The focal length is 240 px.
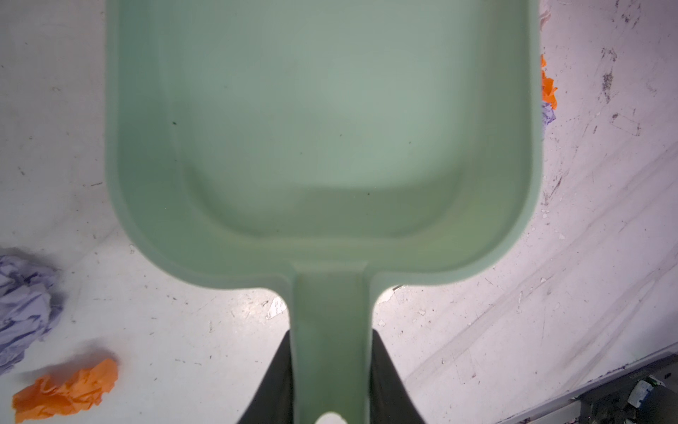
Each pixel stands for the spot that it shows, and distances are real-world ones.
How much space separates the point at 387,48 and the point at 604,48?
29.6 cm

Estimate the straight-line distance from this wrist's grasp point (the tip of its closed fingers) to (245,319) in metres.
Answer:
0.103

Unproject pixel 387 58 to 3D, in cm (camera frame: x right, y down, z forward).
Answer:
(2.2, -5.7, 9.7)

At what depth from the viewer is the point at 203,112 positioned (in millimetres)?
97

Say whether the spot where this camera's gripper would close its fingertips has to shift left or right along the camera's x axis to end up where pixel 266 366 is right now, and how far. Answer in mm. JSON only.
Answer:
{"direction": "left", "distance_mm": 49}

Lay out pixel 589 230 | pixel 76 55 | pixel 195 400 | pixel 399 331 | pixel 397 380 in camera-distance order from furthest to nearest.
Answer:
pixel 589 230 → pixel 399 331 → pixel 195 400 → pixel 76 55 → pixel 397 380

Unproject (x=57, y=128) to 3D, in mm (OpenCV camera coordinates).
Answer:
(-153, -42, 132)

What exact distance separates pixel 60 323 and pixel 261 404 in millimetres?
166

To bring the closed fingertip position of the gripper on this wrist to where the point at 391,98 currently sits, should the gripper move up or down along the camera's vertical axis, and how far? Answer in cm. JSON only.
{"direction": "up", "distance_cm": 9.4}

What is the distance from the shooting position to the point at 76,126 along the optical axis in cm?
13.4

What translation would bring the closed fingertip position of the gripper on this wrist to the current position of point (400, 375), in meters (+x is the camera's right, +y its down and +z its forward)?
(0.062, 0.089, 0.121)

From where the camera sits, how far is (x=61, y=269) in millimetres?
140

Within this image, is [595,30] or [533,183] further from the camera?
[595,30]

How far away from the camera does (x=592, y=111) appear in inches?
9.47

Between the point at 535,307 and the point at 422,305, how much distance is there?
0.143m

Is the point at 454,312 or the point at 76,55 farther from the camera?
the point at 454,312

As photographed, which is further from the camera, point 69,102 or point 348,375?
point 69,102

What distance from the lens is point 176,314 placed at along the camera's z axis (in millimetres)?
160

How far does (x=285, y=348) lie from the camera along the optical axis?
0.081 metres

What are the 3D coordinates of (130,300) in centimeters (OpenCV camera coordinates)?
(-12.8, 5.4, 15.1)

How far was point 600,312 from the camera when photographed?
0.284 metres

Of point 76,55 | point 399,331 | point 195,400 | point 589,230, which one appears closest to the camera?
point 76,55

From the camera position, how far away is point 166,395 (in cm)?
16.4

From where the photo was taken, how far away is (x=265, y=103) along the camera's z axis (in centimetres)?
9.9

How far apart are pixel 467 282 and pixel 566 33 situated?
9.20 inches
